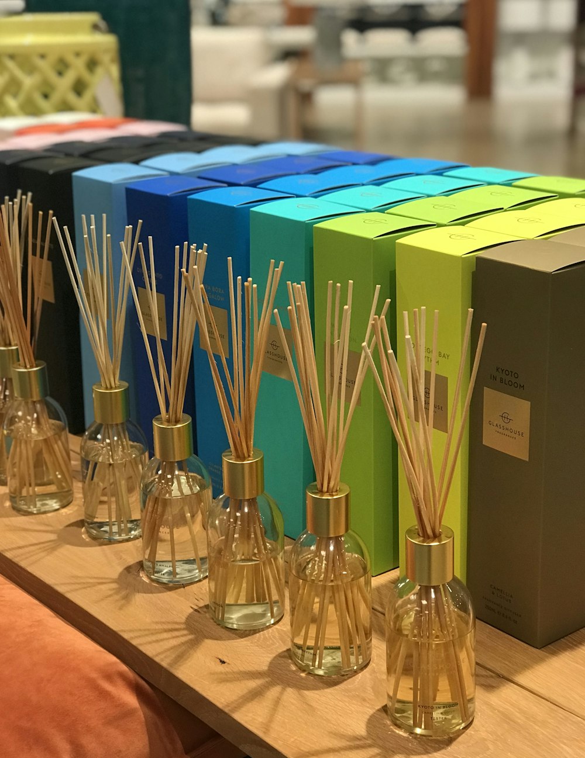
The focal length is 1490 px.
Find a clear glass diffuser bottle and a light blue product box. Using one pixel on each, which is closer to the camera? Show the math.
Clear glass diffuser bottle: at (430, 643), depth ≈ 108.8 cm
Light blue product box: at (277, 383), depth ≈ 132.7 cm
Depths: 108.8 < 132.7
Closer to the camera: clear glass diffuser bottle
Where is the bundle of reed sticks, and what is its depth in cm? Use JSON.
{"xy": [426, 508], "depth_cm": 107.5}
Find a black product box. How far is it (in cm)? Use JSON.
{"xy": [58, 283], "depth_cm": 158.8}
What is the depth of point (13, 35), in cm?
208.1
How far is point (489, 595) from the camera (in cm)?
122.6
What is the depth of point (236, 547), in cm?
122.1
